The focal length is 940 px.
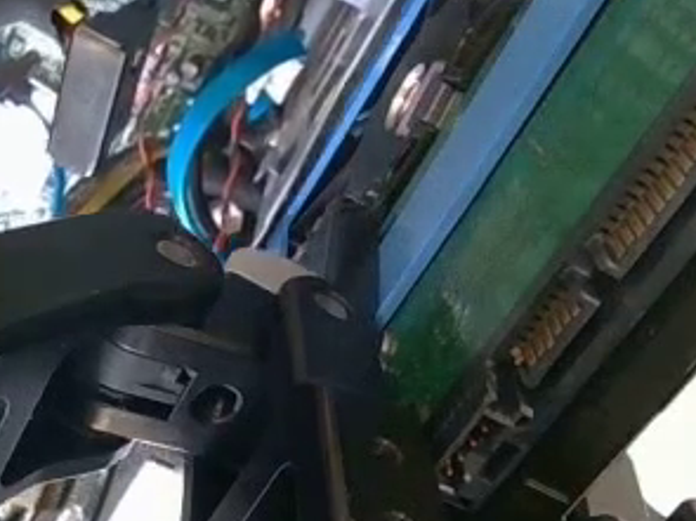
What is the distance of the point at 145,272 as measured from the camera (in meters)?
0.10

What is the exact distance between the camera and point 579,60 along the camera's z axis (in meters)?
0.12

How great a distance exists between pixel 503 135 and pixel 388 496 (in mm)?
59

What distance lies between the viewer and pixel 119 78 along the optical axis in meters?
0.13

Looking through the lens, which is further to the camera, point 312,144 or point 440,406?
point 312,144

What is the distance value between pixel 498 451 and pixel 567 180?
3.3 cm

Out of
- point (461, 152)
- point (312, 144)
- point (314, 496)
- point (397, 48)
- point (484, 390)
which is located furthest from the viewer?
point (312, 144)

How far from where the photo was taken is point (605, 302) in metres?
0.10

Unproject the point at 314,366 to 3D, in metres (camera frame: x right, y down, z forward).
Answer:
(-0.004, 0.012, 0.103)

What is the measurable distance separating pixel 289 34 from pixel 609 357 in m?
0.17

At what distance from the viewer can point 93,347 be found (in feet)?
0.33

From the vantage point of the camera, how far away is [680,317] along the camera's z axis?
0.10 metres

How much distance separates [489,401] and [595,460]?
0.046ft

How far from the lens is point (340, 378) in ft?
0.33

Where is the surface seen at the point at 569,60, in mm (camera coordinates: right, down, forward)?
(29, -26, 121)

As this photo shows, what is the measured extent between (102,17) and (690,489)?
39.6cm

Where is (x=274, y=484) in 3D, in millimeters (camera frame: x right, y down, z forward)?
(-7, 23, 94)

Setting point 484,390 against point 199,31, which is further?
point 199,31

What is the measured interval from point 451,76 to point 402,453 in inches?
3.31

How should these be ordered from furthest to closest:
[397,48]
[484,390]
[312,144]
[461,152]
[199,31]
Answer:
[199,31] → [312,144] → [397,48] → [461,152] → [484,390]

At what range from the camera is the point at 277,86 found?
276 millimetres

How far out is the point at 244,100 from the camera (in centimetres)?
28.5
